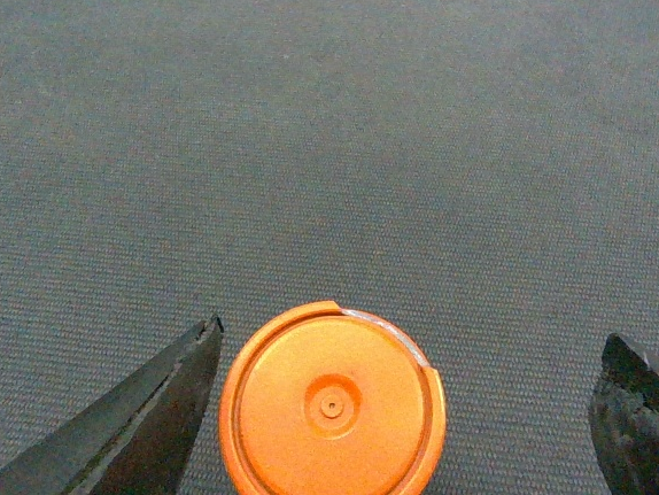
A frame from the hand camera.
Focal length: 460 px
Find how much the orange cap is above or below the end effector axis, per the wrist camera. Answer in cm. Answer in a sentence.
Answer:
Seen from the wrist camera, the orange cap sits off the gripper axis vertically, at 0.7 cm down.
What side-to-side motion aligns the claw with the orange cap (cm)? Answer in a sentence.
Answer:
In the left-right direction, the orange cap is displaced from the claw by 1.3 cm left.
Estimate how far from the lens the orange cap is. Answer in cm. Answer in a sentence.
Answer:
The camera sees the orange cap at a depth of 9.3 cm.
